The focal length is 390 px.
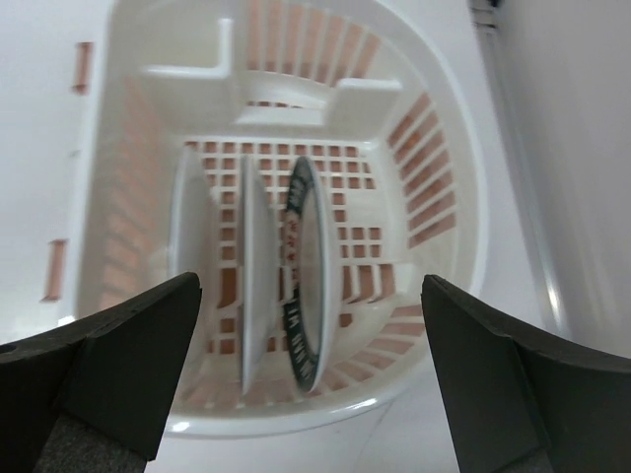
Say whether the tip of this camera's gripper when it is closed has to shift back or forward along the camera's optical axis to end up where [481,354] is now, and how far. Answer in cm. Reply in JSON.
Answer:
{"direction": "back", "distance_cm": 5.7}

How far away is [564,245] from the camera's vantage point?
0.538 meters

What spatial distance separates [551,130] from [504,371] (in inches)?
23.42

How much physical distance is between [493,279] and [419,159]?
194 millimetres

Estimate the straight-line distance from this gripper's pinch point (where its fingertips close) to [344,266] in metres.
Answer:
0.268

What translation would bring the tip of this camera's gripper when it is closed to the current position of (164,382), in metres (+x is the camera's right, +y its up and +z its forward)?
(-0.043, -0.027, -0.031)

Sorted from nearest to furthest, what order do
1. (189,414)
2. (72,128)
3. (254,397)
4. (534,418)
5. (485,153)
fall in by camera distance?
(534,418) → (189,414) → (254,397) → (72,128) → (485,153)

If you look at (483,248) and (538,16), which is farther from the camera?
(538,16)

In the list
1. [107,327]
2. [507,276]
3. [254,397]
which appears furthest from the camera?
[507,276]

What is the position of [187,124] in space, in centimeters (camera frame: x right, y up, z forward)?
(-15.8, 12.7, 44.6)

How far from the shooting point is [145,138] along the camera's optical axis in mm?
390

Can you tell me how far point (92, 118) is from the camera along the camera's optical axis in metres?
0.290

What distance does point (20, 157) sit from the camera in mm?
432

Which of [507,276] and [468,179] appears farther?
[507,276]

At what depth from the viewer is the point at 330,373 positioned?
0.360 metres

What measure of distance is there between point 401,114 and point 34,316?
0.446 m

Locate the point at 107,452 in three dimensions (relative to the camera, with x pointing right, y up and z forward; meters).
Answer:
(-0.050, -0.051, 0.088)

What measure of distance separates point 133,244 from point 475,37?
22.86 inches

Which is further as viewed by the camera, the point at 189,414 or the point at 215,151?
the point at 215,151

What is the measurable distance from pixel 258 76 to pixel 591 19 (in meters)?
0.434

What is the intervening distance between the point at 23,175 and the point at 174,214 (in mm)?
313

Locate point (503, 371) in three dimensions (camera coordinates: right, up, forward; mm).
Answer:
(38, -29, 81)

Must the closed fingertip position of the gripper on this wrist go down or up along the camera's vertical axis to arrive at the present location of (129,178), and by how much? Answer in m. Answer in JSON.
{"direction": "up", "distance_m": 0.069}

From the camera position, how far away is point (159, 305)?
11.4 cm

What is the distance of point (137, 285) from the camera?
352 millimetres

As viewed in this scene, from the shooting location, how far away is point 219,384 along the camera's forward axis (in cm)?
35.5

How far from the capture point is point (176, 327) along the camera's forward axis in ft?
0.417
